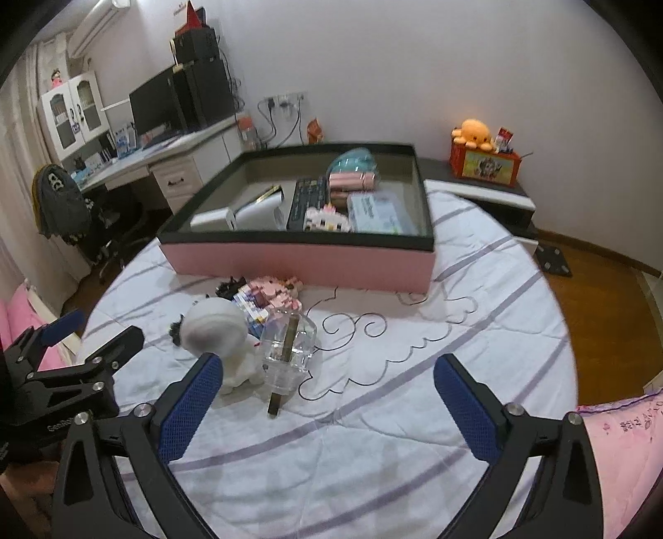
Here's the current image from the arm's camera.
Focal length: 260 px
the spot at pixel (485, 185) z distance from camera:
93.0 cm
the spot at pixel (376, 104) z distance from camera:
101.9 cm
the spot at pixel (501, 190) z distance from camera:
89.8 cm
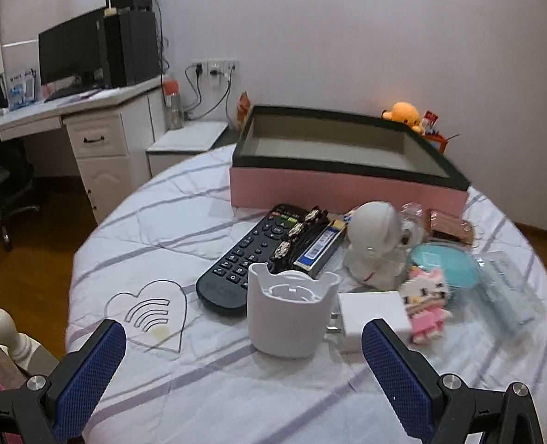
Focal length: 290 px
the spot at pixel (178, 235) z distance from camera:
25.8 cm
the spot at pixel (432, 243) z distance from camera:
23.3 cm
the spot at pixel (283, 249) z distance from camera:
22.1 cm
